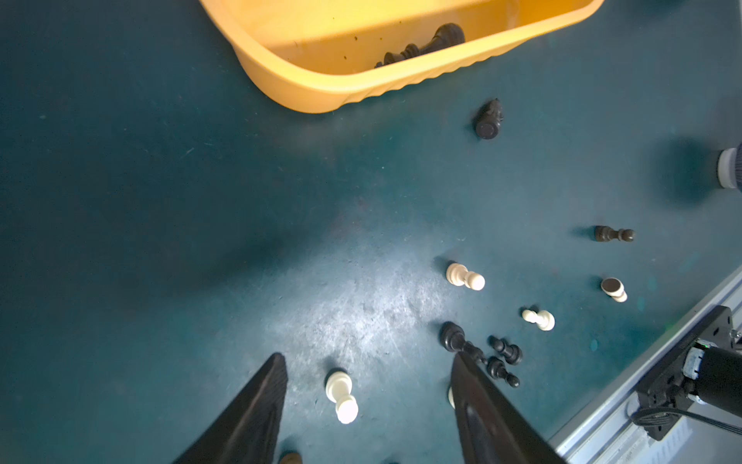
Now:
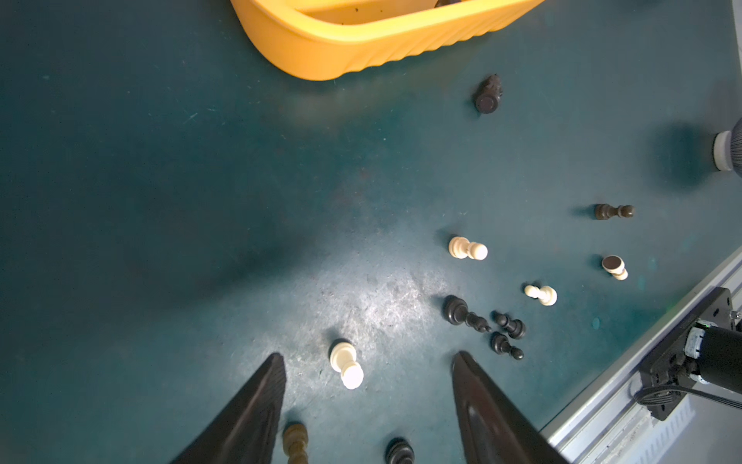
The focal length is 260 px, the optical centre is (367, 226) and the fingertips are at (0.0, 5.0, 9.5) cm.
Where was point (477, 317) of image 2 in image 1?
[473, 348]
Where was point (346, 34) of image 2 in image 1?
[338, 84]
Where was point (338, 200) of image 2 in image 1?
[335, 230]
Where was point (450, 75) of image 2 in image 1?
[450, 100]
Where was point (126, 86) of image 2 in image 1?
[122, 124]
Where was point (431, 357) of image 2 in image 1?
[427, 383]
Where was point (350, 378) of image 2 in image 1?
[344, 413]
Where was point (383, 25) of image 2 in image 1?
[380, 73]
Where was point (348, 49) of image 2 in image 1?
[341, 95]
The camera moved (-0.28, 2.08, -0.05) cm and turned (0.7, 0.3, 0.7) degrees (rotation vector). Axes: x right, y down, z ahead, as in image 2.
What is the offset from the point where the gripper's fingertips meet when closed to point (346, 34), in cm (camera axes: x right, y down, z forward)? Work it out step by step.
Same point in image 1: (338, 84)
Lens distortion: small
Corrected for the turn = (338, 84) rotated by (-0.7, -0.3, -0.7) degrees = (335, 88)
Disparity in y = 88 - 34 = 54 px
Pixels from centre = 88 - 226 = -138 px
Depth = (focal length * move down - pixels from centre * move ahead) / disparity = (260 * 2.08 - (-138) * (-0.05)) / 54 = (540.8 - 6.9) / 54 = 533.9 / 54 = 9.9 cm
Right of the camera ≈ -0.8 cm
Down from the camera ≈ -6.8 cm
Offset = (right, down, depth) - fingertips = (-0.8, -6.8, 9.9) - (0.0, 5.0, 9.5) = (-0.8, -11.8, 0.4) cm
Between the fingers? no
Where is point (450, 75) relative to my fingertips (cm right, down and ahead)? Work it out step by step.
Same point in image 1: (450, 100)
Lens distortion: small
Corrected for the turn = (450, 100) rotated by (-0.7, -0.3, -0.7) degrees = (447, 103)
Disparity in y = 103 - 75 = 28 px
Pixels from centre = 103 - 226 = -123 px
Depth = (focal length * move down - pixels from centre * move ahead) / disparity = (260 * 2.08 - (-123) * (-0.05)) / 28 = (540.8 - 6.15) / 28 = 534.65 / 28 = 19.1 cm
Right of the camera ≈ 6.0 cm
Down from the camera ≈ -10.4 cm
Offset = (right, down, depth) - fingertips = (6.0, -10.4, 19.1) - (0.0, 5.0, 9.5) = (6.0, -15.4, 9.6) cm
Between the fingers? no
